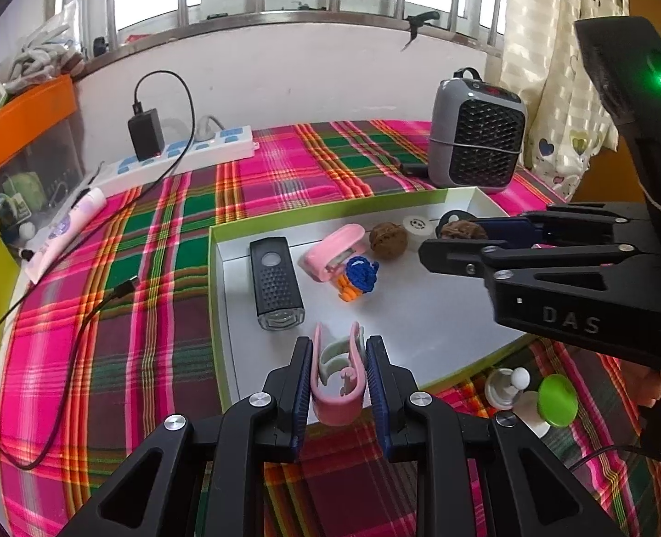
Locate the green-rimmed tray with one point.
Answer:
(228, 328)

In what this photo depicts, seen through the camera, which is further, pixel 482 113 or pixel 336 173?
pixel 336 173

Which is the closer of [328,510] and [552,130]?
[328,510]

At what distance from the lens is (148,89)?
34.9 cm

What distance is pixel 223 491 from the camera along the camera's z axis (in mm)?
43

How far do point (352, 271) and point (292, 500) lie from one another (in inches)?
5.48

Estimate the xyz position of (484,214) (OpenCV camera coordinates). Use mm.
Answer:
(145, -51, 236)

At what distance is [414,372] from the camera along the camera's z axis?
0.496 feet

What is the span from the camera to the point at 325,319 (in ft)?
0.578

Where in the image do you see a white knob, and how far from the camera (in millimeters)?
(520, 378), 115 millimeters

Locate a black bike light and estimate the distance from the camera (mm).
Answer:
[274, 281], 167 mm

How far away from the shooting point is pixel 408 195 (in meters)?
0.222

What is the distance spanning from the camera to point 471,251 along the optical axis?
0.391 ft

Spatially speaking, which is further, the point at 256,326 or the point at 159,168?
the point at 159,168

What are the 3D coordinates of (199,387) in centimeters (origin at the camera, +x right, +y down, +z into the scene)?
(-7.6, 6.8, 14.1)

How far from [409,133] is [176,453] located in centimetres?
50.6

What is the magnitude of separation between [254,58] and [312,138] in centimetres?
20.5

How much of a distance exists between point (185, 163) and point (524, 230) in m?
0.372

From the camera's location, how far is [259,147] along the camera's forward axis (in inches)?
14.77

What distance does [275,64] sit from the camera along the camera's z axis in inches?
15.88
